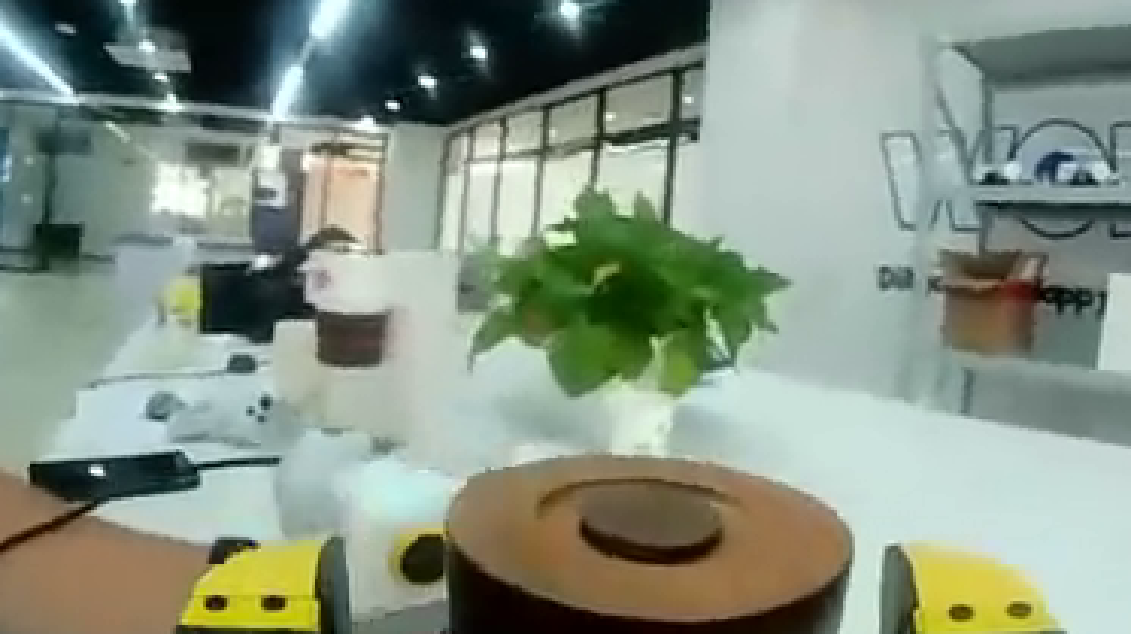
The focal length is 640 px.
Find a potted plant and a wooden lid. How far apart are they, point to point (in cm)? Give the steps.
Potted plant: at (635, 307), depth ≈ 71.4 cm
Wooden lid: at (635, 596), depth ≈ 8.5 cm
Difference in the image plane ≈ 1.8 cm
Depth difference = 71.4 - 8.5 = 62.9 cm
Total distance = √(difference in the image plane² + depth difference²) = √(1.8² + 62.9²) = 62.9 cm
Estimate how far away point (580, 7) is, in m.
4.28
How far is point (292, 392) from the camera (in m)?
0.58
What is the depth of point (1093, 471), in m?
0.63
